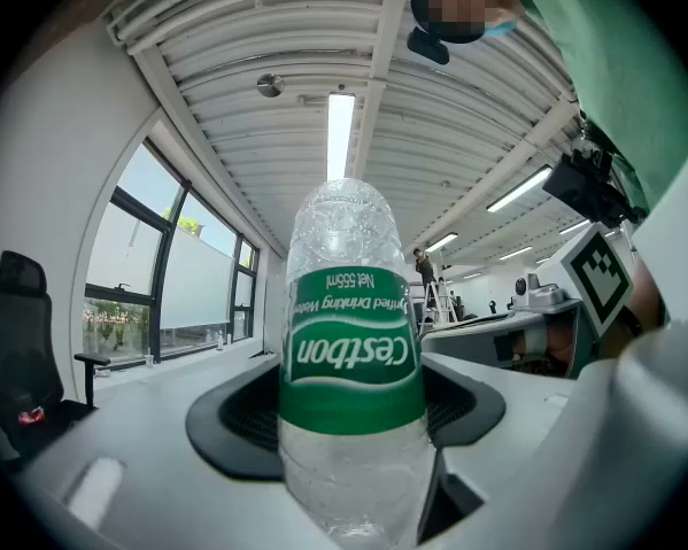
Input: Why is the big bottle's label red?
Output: The label on the big bottle is actually green, not red.
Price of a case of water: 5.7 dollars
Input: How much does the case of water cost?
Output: The case of water costs 5.7 dollars.
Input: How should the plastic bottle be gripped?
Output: Gently, around its middle
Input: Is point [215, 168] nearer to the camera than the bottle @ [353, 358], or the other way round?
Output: the bottle @ [353, 358]
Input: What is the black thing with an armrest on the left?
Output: An office chair
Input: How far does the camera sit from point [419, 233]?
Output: 4.07 metres
